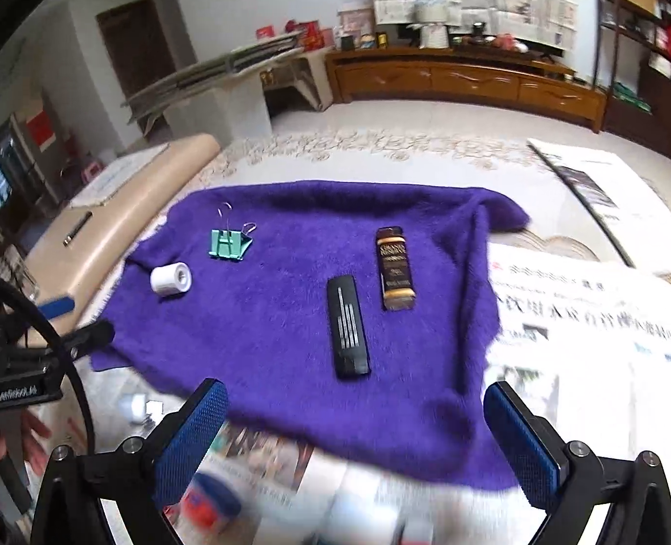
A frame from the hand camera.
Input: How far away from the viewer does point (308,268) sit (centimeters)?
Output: 25
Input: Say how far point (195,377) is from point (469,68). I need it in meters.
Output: 1.99
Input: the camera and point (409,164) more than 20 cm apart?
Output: yes
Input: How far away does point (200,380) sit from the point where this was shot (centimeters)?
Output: 17
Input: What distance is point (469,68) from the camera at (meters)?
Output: 1.38
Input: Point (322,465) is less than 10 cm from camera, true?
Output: no
